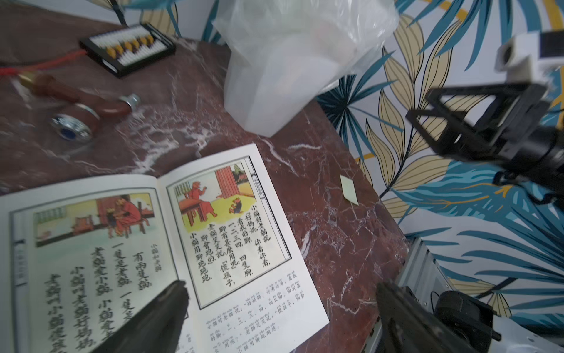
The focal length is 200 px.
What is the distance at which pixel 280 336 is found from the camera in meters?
0.281

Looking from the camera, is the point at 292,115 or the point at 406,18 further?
the point at 406,18

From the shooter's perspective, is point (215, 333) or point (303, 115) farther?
point (303, 115)

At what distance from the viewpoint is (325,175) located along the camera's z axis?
20.33 inches

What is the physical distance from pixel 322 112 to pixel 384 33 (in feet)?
1.276

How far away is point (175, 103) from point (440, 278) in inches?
31.85

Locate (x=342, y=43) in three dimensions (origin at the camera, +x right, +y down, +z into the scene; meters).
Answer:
(0.078, -0.156, 0.248)

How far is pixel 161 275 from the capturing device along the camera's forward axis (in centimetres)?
24.1

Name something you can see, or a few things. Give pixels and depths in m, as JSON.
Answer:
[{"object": "small abacus", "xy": [128, 49], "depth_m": 0.346}, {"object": "reddish-brown pipe fitting", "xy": [82, 101], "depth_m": 0.264}]

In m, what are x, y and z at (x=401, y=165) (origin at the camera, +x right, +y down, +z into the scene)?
(0.377, -0.030, 0.618)

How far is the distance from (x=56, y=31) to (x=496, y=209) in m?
0.962

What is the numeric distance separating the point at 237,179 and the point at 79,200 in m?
0.187

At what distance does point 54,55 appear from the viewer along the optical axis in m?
0.293

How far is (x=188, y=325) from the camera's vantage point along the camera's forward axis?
0.232m

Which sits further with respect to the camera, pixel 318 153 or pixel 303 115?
pixel 303 115

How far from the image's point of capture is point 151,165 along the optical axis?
0.971 feet

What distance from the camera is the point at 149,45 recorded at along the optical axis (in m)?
0.375

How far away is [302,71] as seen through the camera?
0.309 meters
